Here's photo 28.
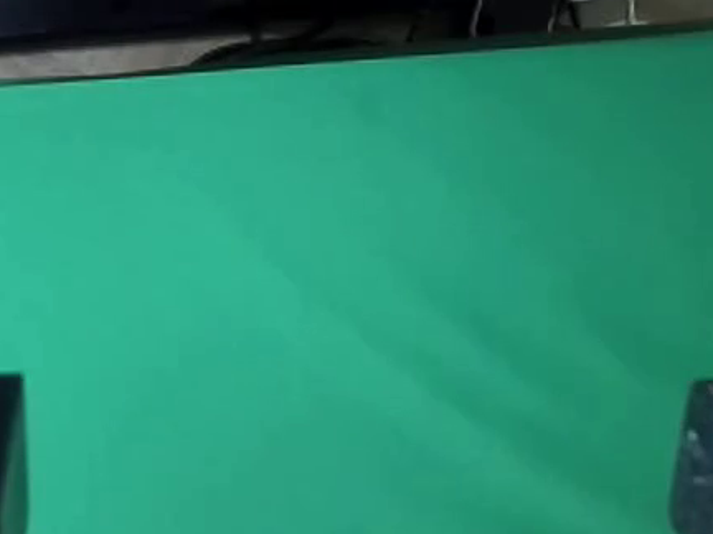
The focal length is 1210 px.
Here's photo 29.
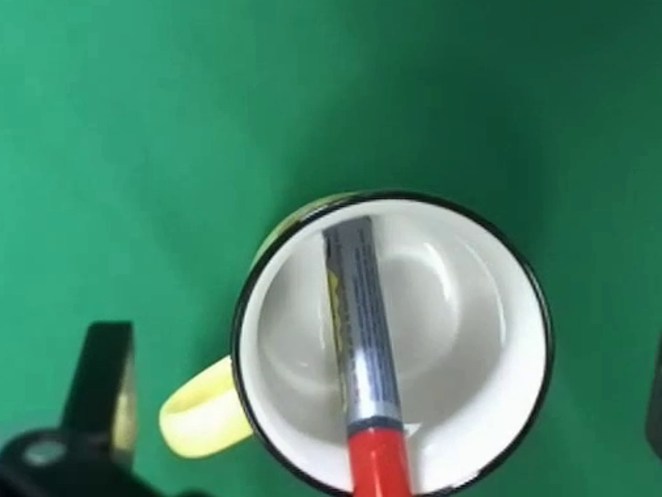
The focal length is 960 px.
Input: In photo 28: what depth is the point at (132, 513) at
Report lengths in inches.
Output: 19.8 inches.
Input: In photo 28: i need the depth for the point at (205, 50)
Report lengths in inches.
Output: 46.9 inches.
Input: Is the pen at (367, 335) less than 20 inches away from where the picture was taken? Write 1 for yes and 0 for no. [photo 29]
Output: 1
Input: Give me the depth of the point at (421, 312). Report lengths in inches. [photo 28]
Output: 20.2 inches.
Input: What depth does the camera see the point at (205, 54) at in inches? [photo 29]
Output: 14.0 inches.
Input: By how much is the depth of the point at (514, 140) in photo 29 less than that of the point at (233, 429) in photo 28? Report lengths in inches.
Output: 5.2 inches.
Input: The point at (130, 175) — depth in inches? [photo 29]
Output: 14.1 inches.
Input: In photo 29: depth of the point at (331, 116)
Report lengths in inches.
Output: 14.4 inches.
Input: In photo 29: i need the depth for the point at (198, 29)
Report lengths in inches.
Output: 14.0 inches.
